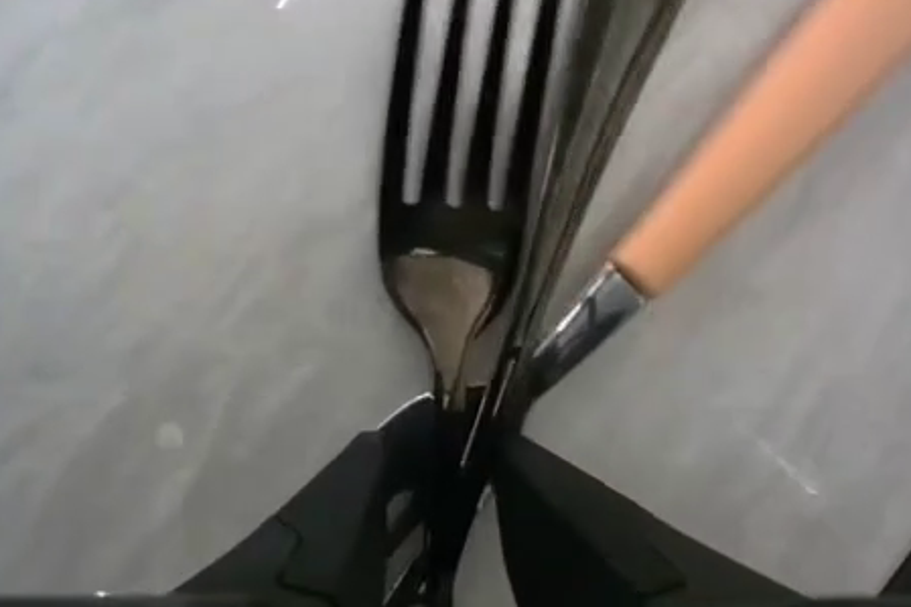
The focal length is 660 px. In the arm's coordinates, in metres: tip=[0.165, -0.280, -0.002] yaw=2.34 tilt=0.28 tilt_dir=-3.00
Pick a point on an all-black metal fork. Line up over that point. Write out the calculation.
All-black metal fork: pixel (457, 199)
Spot straight below the gripper: (444, 460)
Offset right in the image ≈ 0.002 m
Offset up in the image ≈ 0.042 m
Image right, in the arm's axes = (cos(yaw), sin(yaw)) = (cos(2.34), sin(2.34)) = (-0.696, 0.718)
Image up, in the arm's axes = (-sin(yaw), cos(yaw)) = (-0.718, -0.696)
Move = offset right × image right + offset up × image up = 0.002 × (-0.696, 0.718) + 0.042 × (-0.718, -0.696) = (-0.032, -0.028) m
New position = tip + move = (0.165, -0.280) + (-0.032, -0.028) = (0.133, -0.308) m
Distance to move = √((-0.032)² + (-0.028)²) = 0.043 m
Lined up before moving (within 0.02 m)? 0.043 ≥ 0.02, so no
